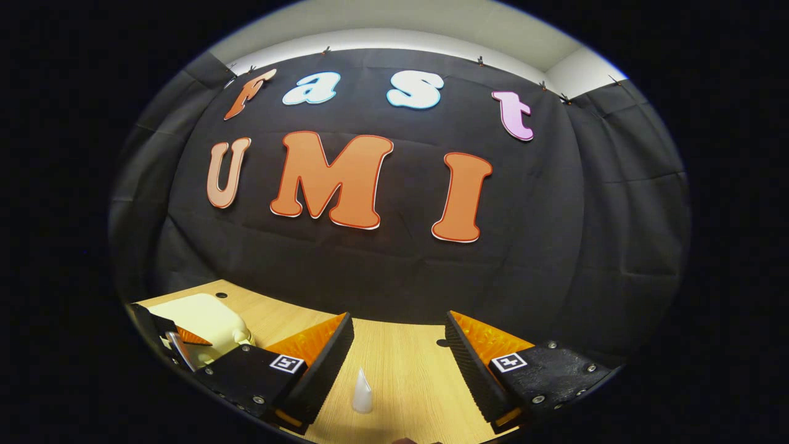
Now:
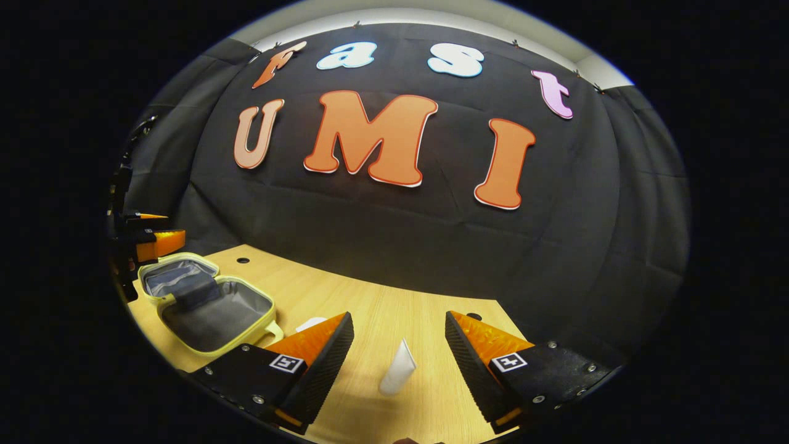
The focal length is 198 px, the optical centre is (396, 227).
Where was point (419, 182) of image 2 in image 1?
[377, 225]
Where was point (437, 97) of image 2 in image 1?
[393, 135]
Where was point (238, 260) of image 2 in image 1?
[217, 294]
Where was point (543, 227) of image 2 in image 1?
[505, 254]
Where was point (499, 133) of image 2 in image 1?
[454, 168]
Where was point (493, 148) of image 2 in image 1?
[449, 184]
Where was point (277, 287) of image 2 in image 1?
[255, 320]
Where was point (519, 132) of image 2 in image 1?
[475, 164]
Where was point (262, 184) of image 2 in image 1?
[234, 224]
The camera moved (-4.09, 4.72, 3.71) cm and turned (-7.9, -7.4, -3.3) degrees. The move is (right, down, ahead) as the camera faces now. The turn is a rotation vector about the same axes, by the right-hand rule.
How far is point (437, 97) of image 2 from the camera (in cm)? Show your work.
Same point in image 1: (393, 135)
Lens distortion: too large to triangulate
Depth: about 45.7 cm
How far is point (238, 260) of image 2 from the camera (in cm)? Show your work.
Same point in image 1: (217, 294)
Lens distortion: too large to triangulate
Depth: about 54.7 cm
